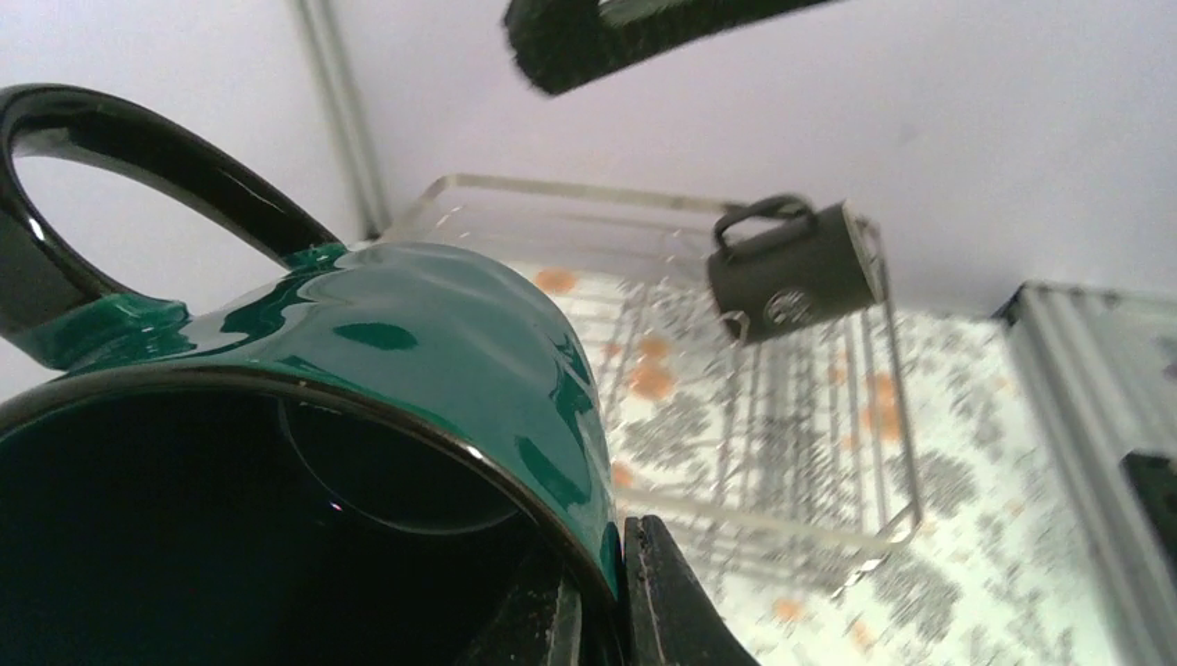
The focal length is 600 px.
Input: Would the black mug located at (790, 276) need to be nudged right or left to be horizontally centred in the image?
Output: left
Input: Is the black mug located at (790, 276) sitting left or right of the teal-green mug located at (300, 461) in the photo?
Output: right
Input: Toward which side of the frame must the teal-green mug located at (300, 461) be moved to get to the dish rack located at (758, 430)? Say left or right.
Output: right
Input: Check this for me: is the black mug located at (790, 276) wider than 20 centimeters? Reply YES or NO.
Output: NO
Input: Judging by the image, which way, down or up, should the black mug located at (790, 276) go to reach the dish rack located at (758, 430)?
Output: down
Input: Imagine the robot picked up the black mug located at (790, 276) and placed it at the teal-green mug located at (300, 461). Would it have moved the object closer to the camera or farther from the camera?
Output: closer
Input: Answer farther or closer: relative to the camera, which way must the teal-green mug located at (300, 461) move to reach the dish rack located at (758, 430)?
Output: farther
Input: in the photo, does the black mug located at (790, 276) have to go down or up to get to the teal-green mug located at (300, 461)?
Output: down
